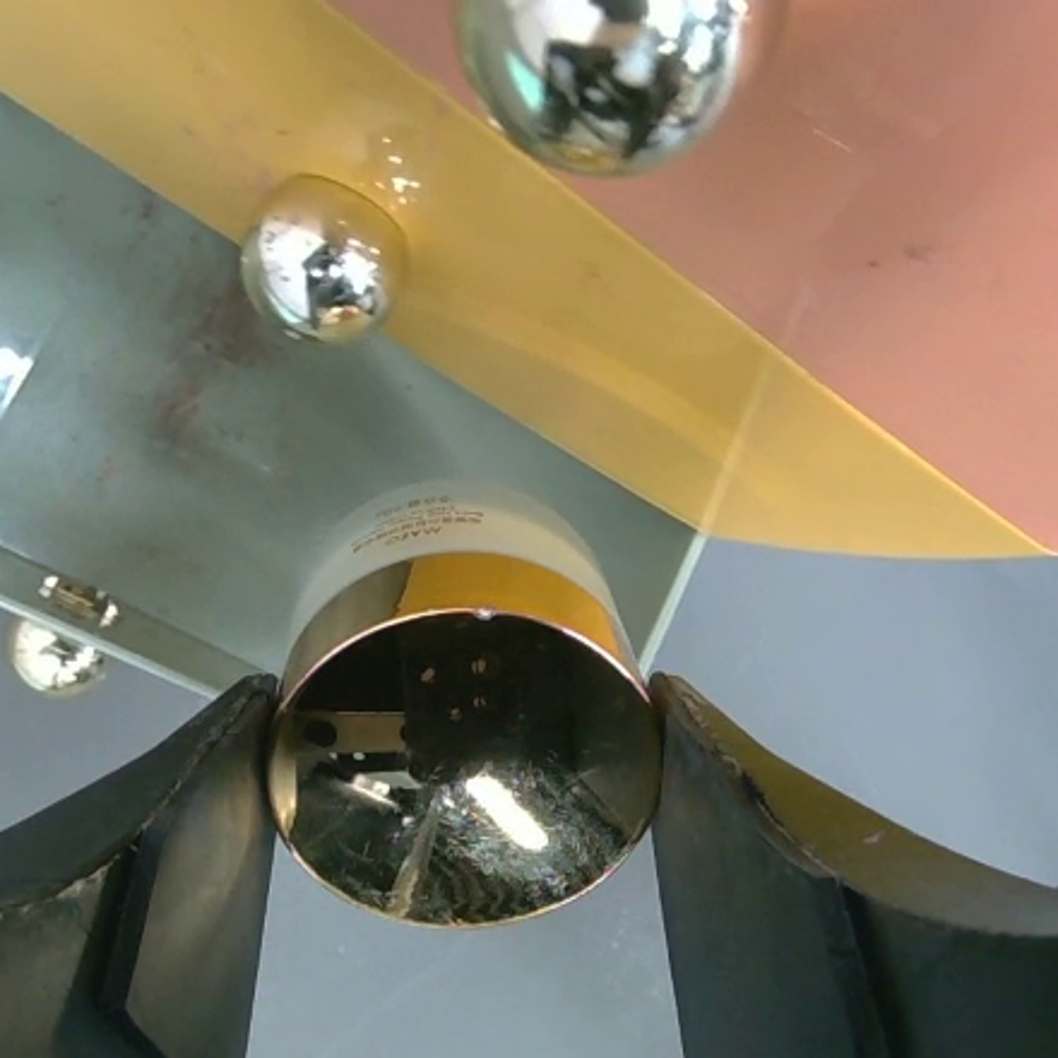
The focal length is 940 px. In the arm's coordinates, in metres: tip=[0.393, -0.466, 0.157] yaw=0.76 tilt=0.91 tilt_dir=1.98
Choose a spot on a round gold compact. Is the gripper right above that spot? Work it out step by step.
Round gold compact: pixel (465, 806)
Going straight down, the gripper lands at: (465, 699)
Gap right in the image ≈ -0.008 m
Gap up in the image ≈ -0.011 m
Image right, in the arm's axes = (cos(yaw), sin(yaw)) = (cos(0.76), sin(0.76)) = (0.725, 0.689)
Image up, in the arm's axes = (-sin(yaw), cos(yaw)) = (-0.689, 0.725)
Move = gap right * image right + gap up * image up = -0.008 * (0.725, 0.689) + (-0.011) * (-0.689, 0.725) = (0.002, -0.013) m
Target = tip + move = (0.393, -0.466) + (0.002, -0.013) = (0.395, -0.479) m
Distance to move = sqrt(0.002^2 + (-0.013)^2) = 0.013 m
Lined up (within 0.02 m)? 0.013 < 0.02, so yes
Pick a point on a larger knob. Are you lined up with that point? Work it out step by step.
Larger knob: pixel (604, 58)
Going straight down, the gripper lands at: (465, 699)
Gap right in the image ≈ -0.025 m (as if seen from straight overhead; perspective puts the point's pixel right of the landing spot)
Gap up in the image ≈ 0.057 m
Image right, in the arm's axes = (cos(yaw), sin(yaw)) = (cos(0.76), sin(0.76)) = (0.725, 0.689)
Image up, in the arm's axes = (-sin(yaw), cos(yaw)) = (-0.689, 0.725)
Move = gap right * image right + gap up * image up = -0.025 * (0.725, 0.689) + 0.057 * (-0.689, 0.725) = (-0.057, 0.024) m
Target = tip + move = (0.393, -0.466) + (-0.057, 0.024) = (0.336, -0.442) m
Distance to move = sqrt((-0.057)^2 + 0.024^2) = 0.062 m
Lined up (within 0.02 m)? 0.062 >= 0.02, so no
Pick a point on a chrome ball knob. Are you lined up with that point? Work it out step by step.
Chrome ball knob: pixel (323, 253)
Going straight down, the gripper lands at: (465, 699)
Gap right in the image ≈ -0.026 m
Gap up in the image ≈ 0.062 m
Image right, in the arm's axes = (cos(yaw), sin(yaw)) = (cos(0.76), sin(0.76)) = (0.725, 0.689)
Image up, in the arm's axes = (-sin(yaw), cos(yaw)) = (-0.689, 0.725)
Move = gap right * image right + gap up * image up = -0.026 * (0.725, 0.689) + 0.062 * (-0.689, 0.725) = (-0.062, 0.027) m
Target = tip + move = (0.393, -0.466) + (-0.062, 0.027) = (0.331, -0.439) m
Distance to move = sqrt((-0.062)^2 + 0.027^2) = 0.068 m
Lined up (within 0.02 m)? 0.068 >= 0.02, so no
